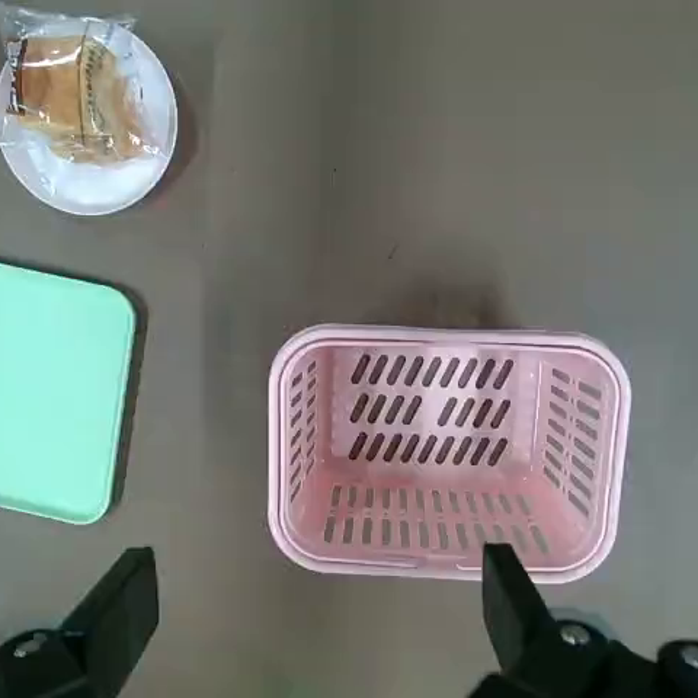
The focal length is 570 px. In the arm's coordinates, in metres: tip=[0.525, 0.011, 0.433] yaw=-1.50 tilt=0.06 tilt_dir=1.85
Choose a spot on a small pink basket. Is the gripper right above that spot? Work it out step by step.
Small pink basket: pixel (426, 444)
Spot straight below the gripper: (373, 351)
Error right in the image ≈ 0.055 m
Error up in the image ≈ -0.099 m
Image right, in the arm's axes = (cos(yaw), sin(yaw)) = (cos(-1.50), sin(-1.50)) = (0.071, -0.997)
Image up, in the arm's axes = (-sin(yaw), cos(yaw)) = (0.997, 0.071)
Move = error right · image right + error up · image up = 0.055 · (0.071, -0.997) + (-0.099) · (0.997, 0.071) = (-0.095, -0.062) m
New position = tip + move = (0.525, 0.011) + (-0.095, -0.062) = (0.430, -0.051) m
Length of the move = √((-0.095)² + (-0.062)²) = 0.113 m
Lined up (within 0.02 m)? 0.113 ≥ 0.02, so no
